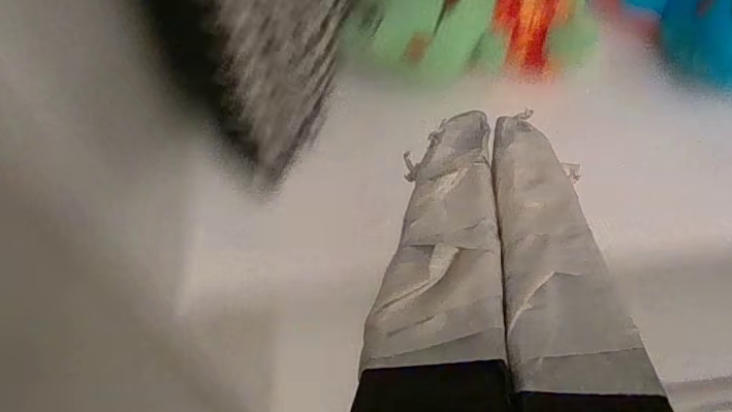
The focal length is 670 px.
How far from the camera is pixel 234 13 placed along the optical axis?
0.340 m

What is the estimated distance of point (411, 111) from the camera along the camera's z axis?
47.5cm

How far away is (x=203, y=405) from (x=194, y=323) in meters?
0.111

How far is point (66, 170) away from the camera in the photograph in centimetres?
30.1

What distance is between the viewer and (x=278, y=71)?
0.390 meters

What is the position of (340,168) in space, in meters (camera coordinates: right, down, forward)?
(-0.017, -0.025, 0.453)

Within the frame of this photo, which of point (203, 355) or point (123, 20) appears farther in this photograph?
point (203, 355)

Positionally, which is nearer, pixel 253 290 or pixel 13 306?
pixel 13 306

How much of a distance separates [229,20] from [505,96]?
0.726 feet

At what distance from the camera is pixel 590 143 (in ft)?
1.521

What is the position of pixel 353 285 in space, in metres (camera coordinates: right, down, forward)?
(-0.007, 0.048, 0.420)

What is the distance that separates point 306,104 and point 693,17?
0.891ft

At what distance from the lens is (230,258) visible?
1.393ft

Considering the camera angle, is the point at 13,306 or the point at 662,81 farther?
the point at 662,81

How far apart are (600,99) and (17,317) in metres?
0.391

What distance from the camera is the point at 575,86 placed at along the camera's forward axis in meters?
0.488

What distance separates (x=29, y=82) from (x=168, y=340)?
212 mm

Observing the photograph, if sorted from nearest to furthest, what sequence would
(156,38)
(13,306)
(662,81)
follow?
(13,306)
(156,38)
(662,81)

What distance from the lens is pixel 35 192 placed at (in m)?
0.284

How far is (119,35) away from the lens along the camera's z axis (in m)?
0.343

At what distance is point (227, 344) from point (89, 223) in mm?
205

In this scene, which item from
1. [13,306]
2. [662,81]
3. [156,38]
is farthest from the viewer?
[662,81]

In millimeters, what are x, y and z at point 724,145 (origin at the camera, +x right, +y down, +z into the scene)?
(259, -44, 464)
